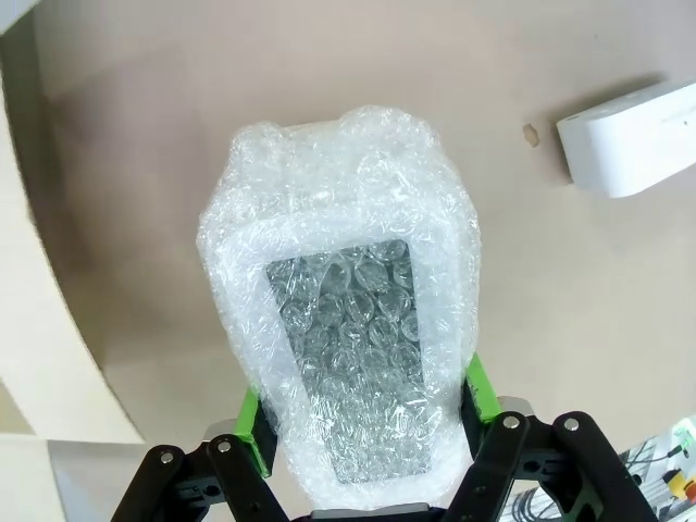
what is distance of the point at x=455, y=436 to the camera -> 5.2 inches.
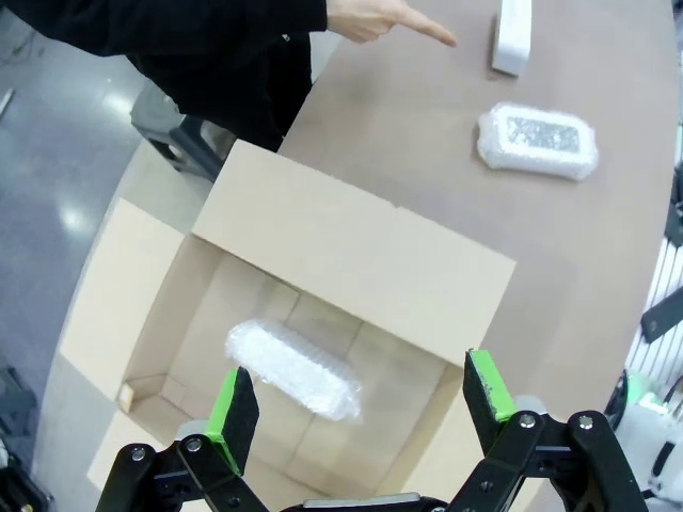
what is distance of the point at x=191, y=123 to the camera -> 46.1 inches.
